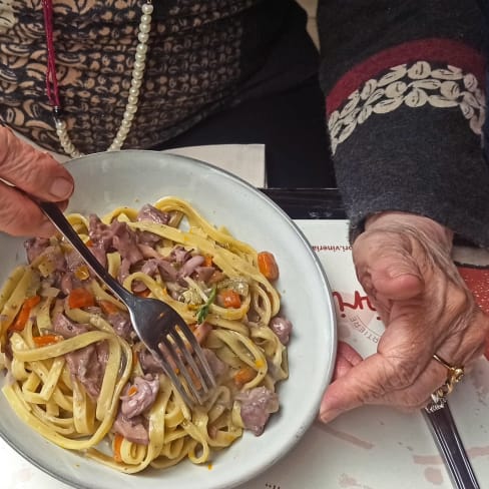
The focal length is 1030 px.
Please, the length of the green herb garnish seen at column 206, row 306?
26 millimeters
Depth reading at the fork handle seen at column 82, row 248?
625 millimeters
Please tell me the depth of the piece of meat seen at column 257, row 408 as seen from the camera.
613 millimeters
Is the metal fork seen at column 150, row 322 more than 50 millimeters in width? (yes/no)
No
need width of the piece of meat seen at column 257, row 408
25 millimeters
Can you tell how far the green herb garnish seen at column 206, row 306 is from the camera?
656 millimeters
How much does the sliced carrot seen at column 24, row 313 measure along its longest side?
26 millimeters
